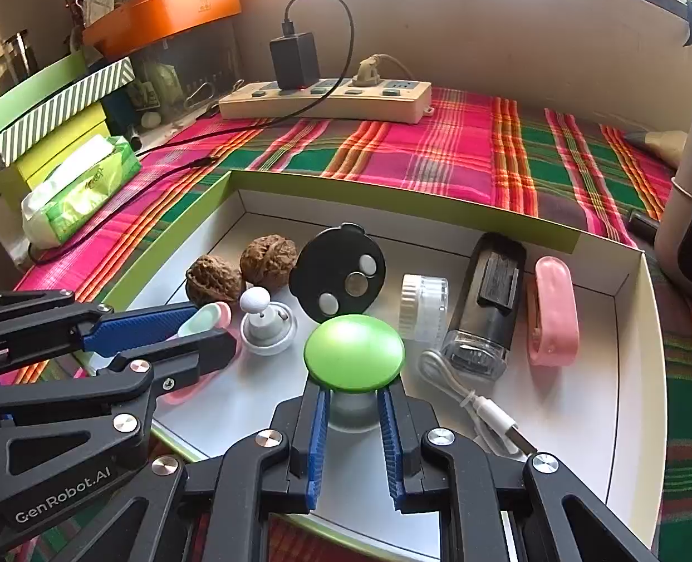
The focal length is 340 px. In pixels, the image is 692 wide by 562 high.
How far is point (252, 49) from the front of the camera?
46.4 centimetres

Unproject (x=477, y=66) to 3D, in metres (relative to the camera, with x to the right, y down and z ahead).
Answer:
(0.172, -0.284, 0.363)

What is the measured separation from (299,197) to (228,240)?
5.3 cm

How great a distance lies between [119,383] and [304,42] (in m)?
0.372

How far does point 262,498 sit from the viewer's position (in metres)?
0.063

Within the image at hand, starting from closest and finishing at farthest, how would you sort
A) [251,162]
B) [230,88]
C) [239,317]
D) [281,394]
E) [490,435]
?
[490,435] → [281,394] → [239,317] → [251,162] → [230,88]

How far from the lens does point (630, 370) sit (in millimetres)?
106

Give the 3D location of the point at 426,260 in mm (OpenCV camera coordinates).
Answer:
(41, -10, 172)

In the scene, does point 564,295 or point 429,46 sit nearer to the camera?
point 564,295

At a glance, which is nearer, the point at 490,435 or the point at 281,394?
the point at 490,435

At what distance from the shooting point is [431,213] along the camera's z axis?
0.163 meters

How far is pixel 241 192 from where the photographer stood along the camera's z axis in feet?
0.683

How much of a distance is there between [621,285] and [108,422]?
0.707ft

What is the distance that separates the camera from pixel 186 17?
32.6 cm

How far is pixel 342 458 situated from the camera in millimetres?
116

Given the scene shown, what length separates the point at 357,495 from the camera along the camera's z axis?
105 mm

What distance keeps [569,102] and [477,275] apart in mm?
380

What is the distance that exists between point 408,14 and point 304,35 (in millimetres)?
164

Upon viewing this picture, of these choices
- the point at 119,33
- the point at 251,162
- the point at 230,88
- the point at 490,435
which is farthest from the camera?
the point at 230,88

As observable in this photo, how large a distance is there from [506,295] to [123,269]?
237 millimetres

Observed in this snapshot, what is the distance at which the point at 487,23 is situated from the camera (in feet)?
1.035

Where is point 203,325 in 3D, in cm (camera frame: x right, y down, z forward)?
(-5.9, 1.8, 13.3)
